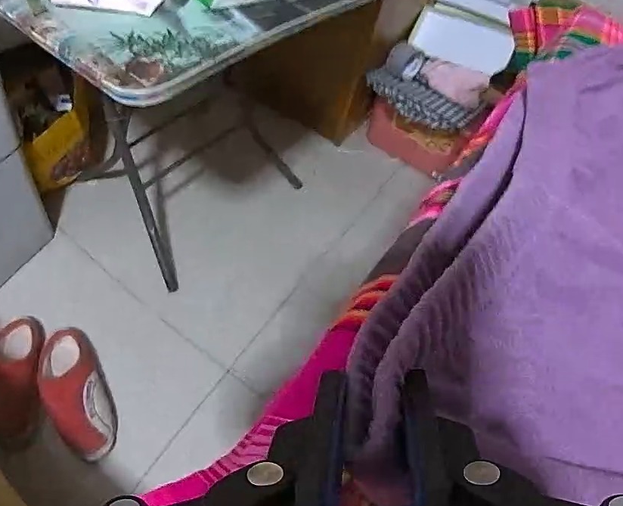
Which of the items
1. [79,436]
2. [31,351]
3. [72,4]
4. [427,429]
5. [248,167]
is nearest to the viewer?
[427,429]

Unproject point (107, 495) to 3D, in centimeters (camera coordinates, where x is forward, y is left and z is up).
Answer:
(67.9, 36.8, -41.1)

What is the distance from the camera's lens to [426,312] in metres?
0.134

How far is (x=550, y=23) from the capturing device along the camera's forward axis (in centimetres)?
49.7

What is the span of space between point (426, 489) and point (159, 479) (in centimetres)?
78.7

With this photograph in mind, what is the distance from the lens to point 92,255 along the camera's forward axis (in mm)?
929

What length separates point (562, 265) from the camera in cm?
17.6

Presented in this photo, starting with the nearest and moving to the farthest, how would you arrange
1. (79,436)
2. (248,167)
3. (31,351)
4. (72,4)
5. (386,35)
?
(72,4) < (79,436) < (31,351) < (386,35) < (248,167)

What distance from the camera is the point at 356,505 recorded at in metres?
0.127

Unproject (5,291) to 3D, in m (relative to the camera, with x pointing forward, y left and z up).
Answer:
(0.844, 0.662, -0.076)

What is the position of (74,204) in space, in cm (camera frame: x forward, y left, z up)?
(99.2, 55.9, 11.3)

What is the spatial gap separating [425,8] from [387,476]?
125.5 cm

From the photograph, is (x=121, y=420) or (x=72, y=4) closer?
(x=72, y=4)

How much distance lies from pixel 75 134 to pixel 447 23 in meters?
0.950

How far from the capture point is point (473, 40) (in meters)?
1.066

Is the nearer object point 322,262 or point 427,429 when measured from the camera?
point 427,429

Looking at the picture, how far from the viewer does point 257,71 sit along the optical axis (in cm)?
118.2

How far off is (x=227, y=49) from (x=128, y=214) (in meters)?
0.642

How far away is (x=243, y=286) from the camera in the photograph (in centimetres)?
95.3

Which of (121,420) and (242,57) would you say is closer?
(242,57)

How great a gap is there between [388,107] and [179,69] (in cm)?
80.3

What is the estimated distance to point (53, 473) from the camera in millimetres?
674

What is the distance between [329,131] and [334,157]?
72mm
